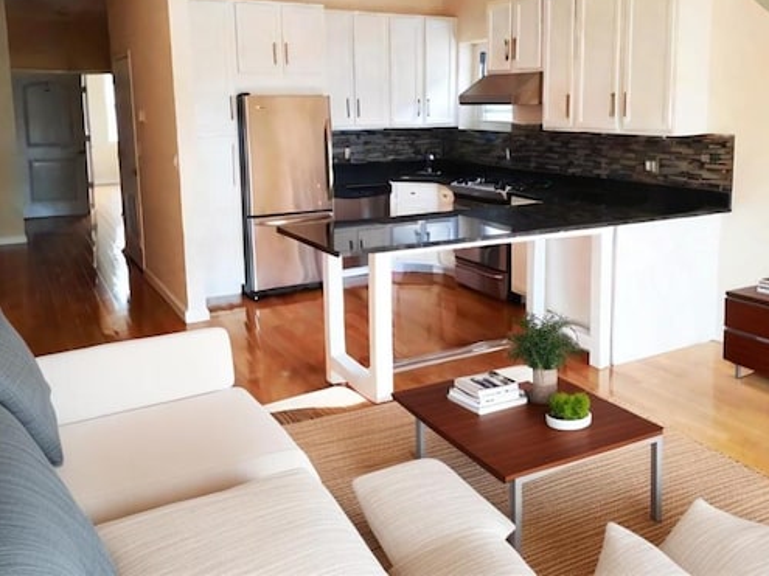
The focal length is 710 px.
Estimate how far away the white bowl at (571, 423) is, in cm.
236.8
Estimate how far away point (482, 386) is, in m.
2.600
